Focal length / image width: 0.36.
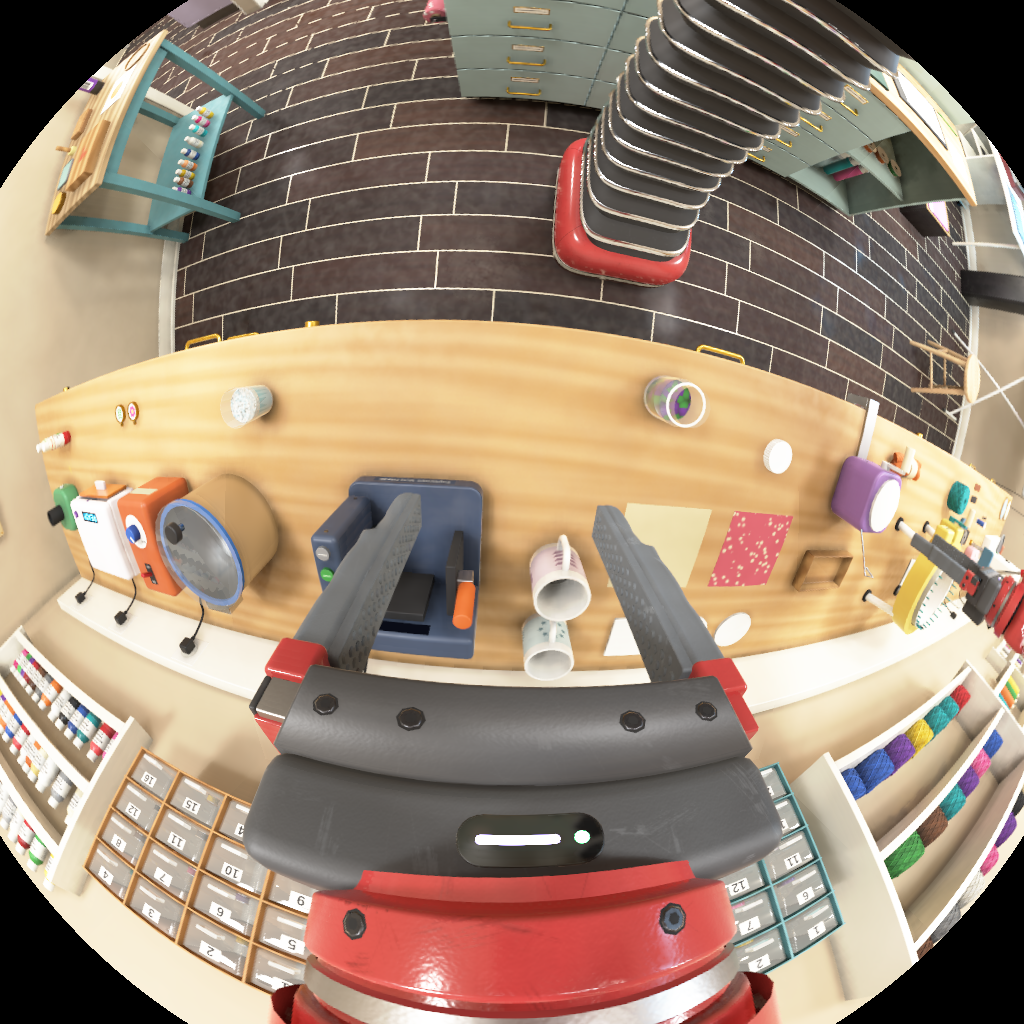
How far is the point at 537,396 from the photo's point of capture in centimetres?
47.6

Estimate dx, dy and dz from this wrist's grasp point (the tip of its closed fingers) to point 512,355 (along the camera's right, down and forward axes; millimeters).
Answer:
(2, -208, 284)

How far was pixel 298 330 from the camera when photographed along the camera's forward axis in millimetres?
420

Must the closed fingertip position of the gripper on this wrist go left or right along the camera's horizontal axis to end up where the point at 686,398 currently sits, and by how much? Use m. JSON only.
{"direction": "right", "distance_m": 0.241}

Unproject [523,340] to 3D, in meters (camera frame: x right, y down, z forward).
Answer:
(0.015, -0.225, 0.444)

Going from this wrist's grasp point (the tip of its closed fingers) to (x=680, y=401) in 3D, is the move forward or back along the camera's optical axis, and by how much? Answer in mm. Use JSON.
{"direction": "forward", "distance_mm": 279}

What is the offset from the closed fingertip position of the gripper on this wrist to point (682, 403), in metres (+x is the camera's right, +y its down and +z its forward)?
(0.235, -0.150, 0.280)

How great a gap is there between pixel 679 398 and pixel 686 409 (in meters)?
0.019

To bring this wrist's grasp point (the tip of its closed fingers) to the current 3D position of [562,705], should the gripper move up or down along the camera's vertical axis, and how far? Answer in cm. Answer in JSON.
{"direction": "down", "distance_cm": 3.1}

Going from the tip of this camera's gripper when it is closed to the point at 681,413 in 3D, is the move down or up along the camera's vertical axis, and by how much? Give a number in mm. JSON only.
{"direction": "up", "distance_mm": 137}

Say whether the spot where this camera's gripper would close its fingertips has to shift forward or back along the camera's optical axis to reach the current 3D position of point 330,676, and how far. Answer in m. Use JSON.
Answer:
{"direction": "back", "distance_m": 0.112}

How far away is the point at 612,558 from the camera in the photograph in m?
0.138

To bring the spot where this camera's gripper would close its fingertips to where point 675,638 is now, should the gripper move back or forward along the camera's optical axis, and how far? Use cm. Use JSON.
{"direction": "back", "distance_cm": 8.2}

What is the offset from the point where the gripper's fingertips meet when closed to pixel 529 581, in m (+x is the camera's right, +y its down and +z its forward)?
(0.031, 0.114, 0.433)

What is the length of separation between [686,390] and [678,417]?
40mm

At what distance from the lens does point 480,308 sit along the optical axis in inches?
45.57

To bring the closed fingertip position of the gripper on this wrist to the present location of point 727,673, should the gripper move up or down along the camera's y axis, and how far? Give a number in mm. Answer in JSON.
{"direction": "down", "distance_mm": 37}

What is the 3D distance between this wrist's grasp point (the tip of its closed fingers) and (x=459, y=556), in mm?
319

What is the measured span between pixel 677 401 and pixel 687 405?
1.7cm

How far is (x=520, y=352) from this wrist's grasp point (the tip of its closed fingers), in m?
0.353
